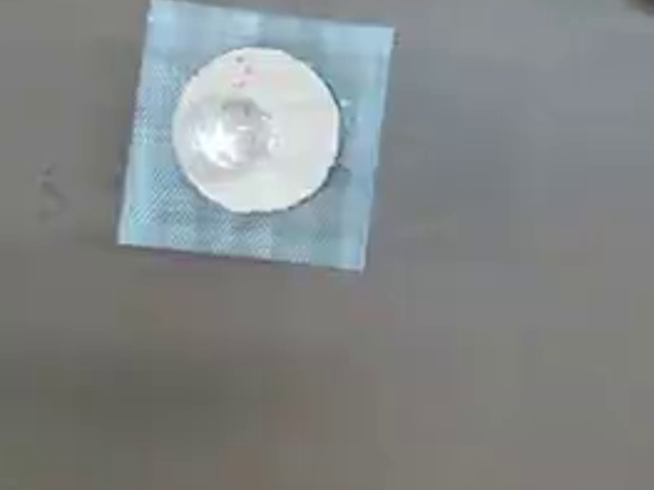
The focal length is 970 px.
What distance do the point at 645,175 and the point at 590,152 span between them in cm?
3.8

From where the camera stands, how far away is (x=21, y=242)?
0.62 m

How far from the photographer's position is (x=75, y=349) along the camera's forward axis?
24.59 inches

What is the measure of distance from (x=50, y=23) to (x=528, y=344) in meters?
0.36

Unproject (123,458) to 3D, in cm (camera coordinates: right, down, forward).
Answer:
(-13.1, 13.7, 63.2)

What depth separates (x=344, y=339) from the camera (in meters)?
0.62

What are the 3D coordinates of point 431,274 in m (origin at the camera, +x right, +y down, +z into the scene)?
(0.067, 0.018, 0.616)

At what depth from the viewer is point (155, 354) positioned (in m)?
0.62

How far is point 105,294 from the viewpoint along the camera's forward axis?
2.035 ft

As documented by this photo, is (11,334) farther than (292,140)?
Yes

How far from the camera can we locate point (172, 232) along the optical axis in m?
0.49

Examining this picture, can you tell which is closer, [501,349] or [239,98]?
[239,98]

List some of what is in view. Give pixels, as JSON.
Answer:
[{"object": "mesh-topped stand", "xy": [257, 133]}]

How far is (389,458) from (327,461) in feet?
0.13

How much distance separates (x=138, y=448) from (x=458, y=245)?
0.24 m

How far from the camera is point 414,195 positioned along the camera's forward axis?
611 mm

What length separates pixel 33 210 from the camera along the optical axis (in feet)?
2.02
